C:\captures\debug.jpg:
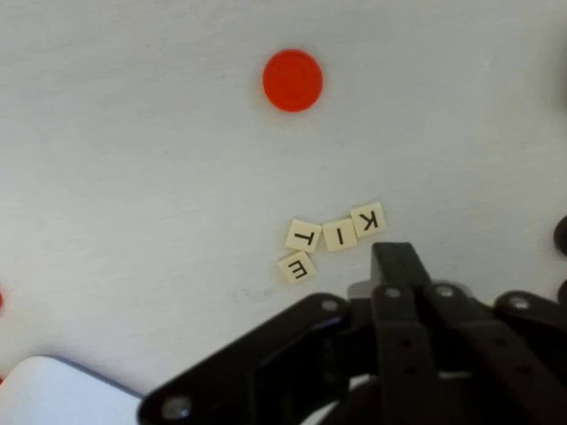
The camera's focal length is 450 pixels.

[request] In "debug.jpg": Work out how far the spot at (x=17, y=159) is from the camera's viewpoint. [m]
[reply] 0.268 m
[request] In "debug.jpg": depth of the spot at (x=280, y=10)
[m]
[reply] 0.234 m
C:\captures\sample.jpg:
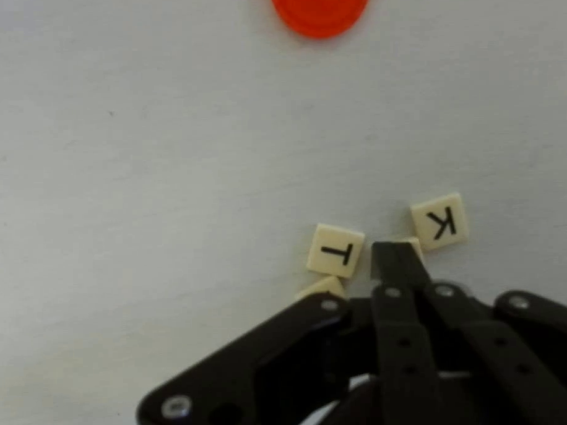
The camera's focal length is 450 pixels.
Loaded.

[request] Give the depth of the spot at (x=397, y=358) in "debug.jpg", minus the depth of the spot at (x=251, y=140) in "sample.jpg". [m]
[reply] -0.074 m
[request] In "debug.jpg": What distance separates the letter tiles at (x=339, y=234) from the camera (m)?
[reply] 0.281 m
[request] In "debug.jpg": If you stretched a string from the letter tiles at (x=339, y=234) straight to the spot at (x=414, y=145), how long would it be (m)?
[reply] 0.070 m
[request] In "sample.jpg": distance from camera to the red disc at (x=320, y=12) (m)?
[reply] 0.151 m
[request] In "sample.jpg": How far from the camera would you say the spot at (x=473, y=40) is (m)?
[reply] 0.152 m
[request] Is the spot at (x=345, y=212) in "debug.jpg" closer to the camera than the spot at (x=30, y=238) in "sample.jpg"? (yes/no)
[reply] No
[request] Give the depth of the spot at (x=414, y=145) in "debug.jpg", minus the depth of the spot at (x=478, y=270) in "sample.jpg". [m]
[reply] 0.081 m
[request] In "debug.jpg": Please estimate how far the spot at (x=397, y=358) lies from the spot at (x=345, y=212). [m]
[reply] 0.188 m
